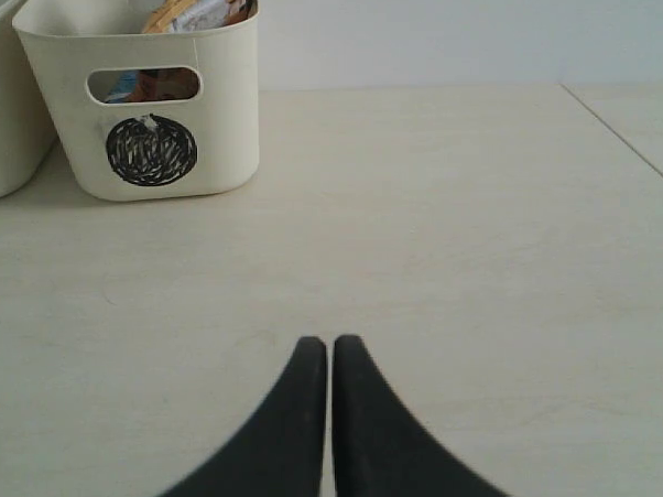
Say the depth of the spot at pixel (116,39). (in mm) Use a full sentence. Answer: The z-distance from the camera to the spot at pixel (116,39) is 362 mm.
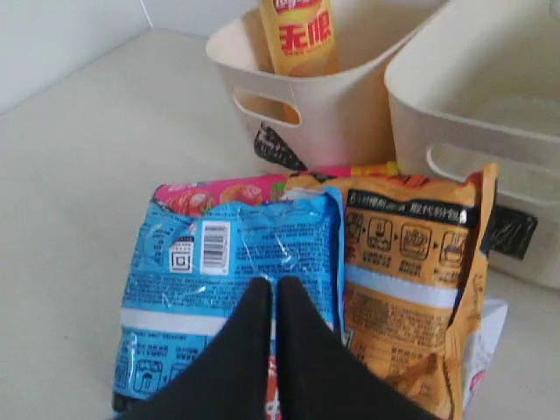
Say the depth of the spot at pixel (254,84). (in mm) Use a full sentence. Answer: The z-distance from the camera to the spot at pixel (254,84) is 358 mm.
